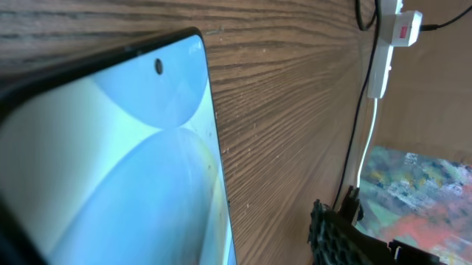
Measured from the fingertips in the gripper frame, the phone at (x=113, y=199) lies 29mm to the left, 32mm up and 26mm back.
